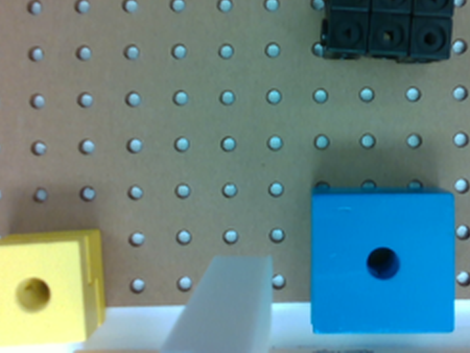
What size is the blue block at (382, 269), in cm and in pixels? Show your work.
Actual span ≈ 7.0 cm
Edges: (382, 188), (382, 332)
Apparent span = 332 - 188 = 144 px
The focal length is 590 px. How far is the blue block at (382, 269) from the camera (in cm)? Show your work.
Distance = focal length × actual span / apparent span = 590 × 7.0 / 144 = 28.7 cm
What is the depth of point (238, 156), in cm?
31.8
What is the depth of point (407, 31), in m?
0.28
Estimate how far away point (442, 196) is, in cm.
28.8
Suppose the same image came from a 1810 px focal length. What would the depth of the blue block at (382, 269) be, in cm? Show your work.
Distance = focal length × actual span / apparent span = 1810 × 7.0 / 144 = 88.0 cm
